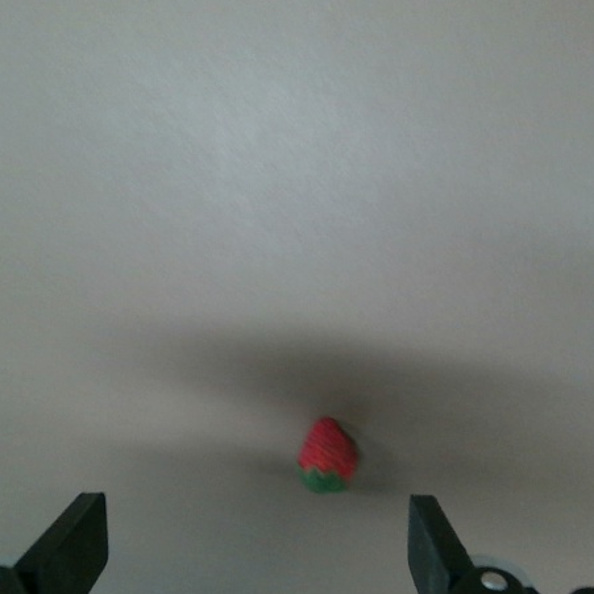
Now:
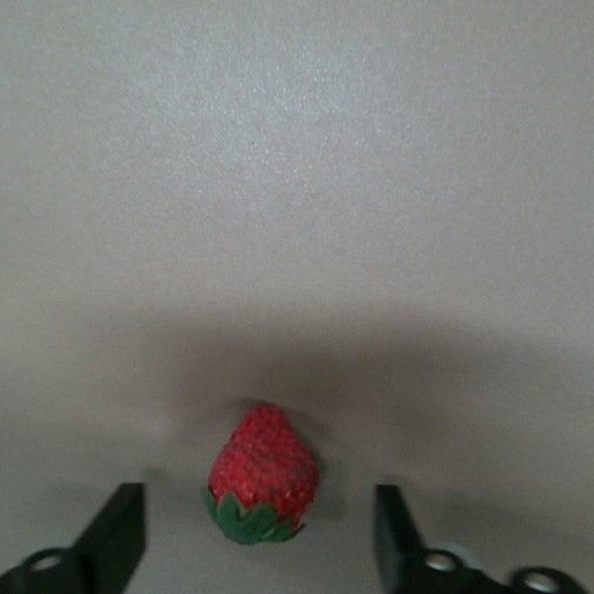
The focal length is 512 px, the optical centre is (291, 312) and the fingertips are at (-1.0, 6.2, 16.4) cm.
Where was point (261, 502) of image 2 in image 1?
[331, 470]
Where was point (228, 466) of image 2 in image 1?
[309, 452]
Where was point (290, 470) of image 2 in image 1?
[344, 453]
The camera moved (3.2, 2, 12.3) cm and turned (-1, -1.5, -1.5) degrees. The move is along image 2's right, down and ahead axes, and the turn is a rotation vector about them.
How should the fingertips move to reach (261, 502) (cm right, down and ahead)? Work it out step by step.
Match in image 1: (331, 470)
Lens distortion: small
Without the rotation = (331, 470) rotated by (1, 1.5, 1.5) degrees = (340, 462)
Disparity in x = 340 - 261 = 79 px
Pixels from centre = 340 - 291 = 49 px
Depth = (focal length × move right - pixels from centre × move ahead) / disparity = (512 × 3.2 - 49 × 12.3) / 79 = (1638.4 - 602.7) / 79 = 1035.7 / 79 = 13.1 cm
Right of the camera = (x - centre x) × depth / focal length = (261 - 291) × 13.1 / 512 = -0.8 cm
Down from the camera = (y - centre y) × depth / focal length = (502 - 312) × 13.1 / 512 = 4.9 cm
From the fingertips = (right, down, depth) - fingertips = (-0.8, 4.9, 13.1) - (-1.0, 6.2, 16.4) = (0.2, -1.3, -3.3) cm
Between the fingers? maybe
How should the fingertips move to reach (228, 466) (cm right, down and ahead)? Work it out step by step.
Match in image 1: (309, 452)
Lens distortion: small
Without the rotation = (309, 452) rotated by (1, 1.5, 1.5) degrees = (319, 443)
Disparity in x = 319 - 228 = 91 px
Pixels from centre = 319 - 291 = 28 px
Depth = (focal length × move right - pixels from centre × move ahead) / disparity = (512 × 3.2 - 28 × 12.3) / 91 = (1638.4 - 344.4) / 91 = 1294 / 91 = 14.2 cm
Right of the camera = (x - centre x) × depth / focal length = (228 - 291) × 14.2 / 512 = -1.7 cm
Down from the camera = (y - centre y) × depth / focal length = (466 - 312) × 14.2 / 512 = 4.3 cm
From the fingertips = (right, down, depth) - fingertips = (-1.7, 4.3, 14.2) - (-1.0, 6.2, 16.4) = (-0.7, -1.9, -2.2) cm
Between the fingers? no
